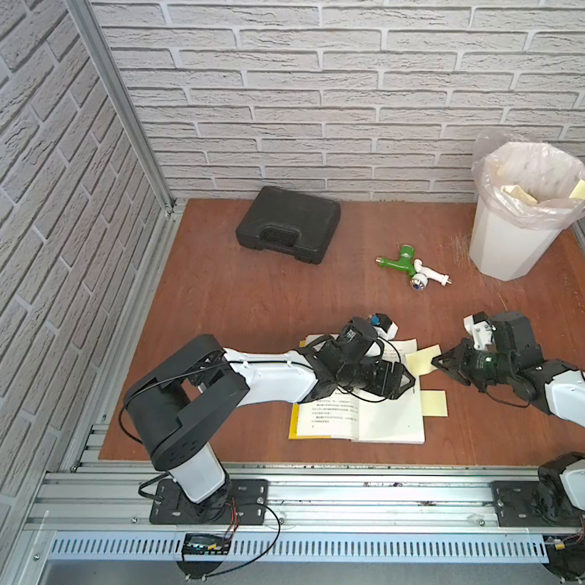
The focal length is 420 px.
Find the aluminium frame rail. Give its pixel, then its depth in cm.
(306, 501), 76.8 cm
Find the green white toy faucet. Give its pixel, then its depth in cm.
(420, 274), 104.4 cm
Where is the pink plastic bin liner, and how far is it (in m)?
(518, 192), 0.843 m
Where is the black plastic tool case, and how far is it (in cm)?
(302, 226), 108.9 cm
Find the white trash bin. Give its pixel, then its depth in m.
(508, 251), 0.955 m
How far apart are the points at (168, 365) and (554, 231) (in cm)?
77.2
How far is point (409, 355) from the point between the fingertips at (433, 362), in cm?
5.4
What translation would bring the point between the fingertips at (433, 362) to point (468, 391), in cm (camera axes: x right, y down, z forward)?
7.7, 6.6, 1.6
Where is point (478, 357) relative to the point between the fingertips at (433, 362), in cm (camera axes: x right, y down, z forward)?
6.3, -3.6, -9.5
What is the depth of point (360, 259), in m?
1.11
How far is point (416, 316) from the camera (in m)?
1.00
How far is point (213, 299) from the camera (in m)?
1.03
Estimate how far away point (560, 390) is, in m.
0.60
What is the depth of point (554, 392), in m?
0.61
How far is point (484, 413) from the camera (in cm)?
86.2
